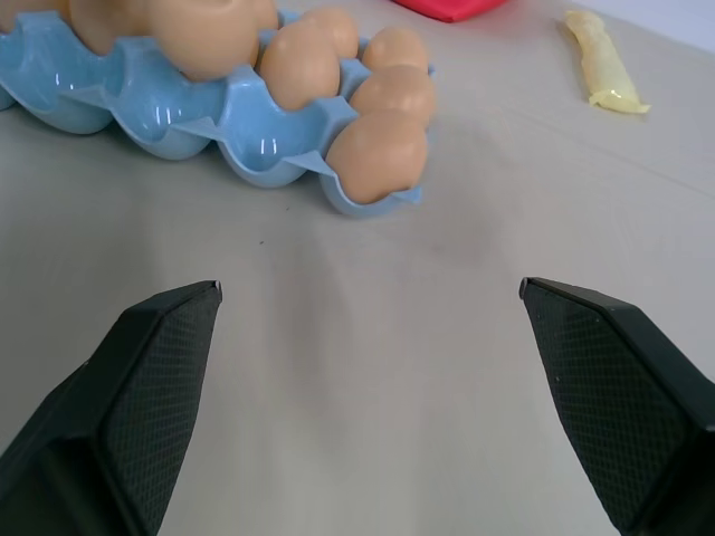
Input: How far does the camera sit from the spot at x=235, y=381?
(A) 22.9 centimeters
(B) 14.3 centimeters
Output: B
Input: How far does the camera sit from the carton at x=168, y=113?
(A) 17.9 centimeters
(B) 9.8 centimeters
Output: A
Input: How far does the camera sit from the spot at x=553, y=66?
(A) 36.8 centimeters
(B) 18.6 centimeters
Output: A
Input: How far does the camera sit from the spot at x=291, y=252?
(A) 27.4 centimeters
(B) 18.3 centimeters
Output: B
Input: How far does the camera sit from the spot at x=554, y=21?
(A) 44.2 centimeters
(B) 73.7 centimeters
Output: A
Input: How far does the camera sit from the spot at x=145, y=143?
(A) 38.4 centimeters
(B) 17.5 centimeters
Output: B
